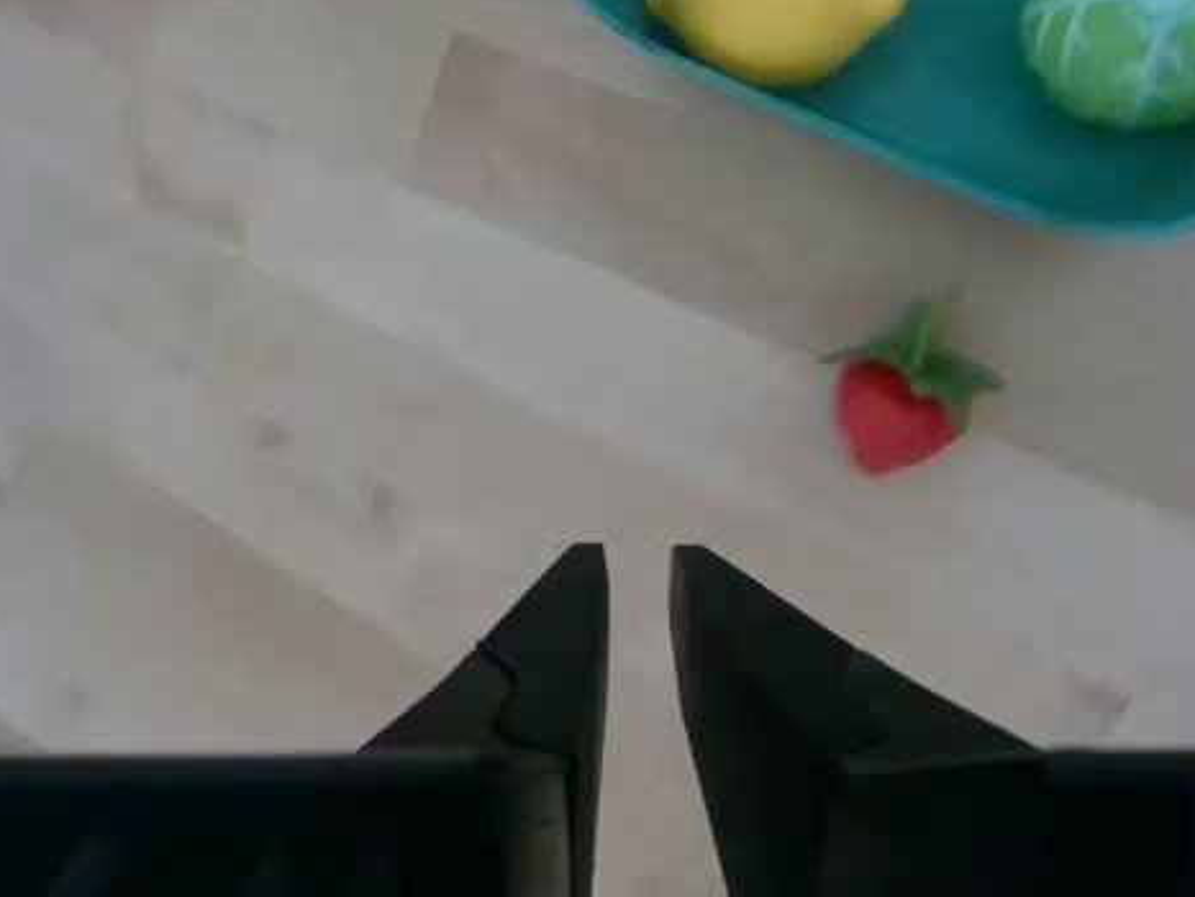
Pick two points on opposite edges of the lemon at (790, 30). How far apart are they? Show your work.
True size: about 4.7 cm
Edges: (673, 30), (880, 30)
Size in pixels = 880 - 673 = 207 px
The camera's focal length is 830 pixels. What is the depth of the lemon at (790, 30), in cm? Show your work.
Distance from the camera = focal length * true size / size in pixels = 830 * 4.7 / 207 = 18.8 cm
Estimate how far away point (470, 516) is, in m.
0.264
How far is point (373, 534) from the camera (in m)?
0.277
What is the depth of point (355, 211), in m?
0.264
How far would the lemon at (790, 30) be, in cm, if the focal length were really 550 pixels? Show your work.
Distance from the camera = focal length * true size / size in pixels = 550 * 4.7 / 207 = 12.5 cm
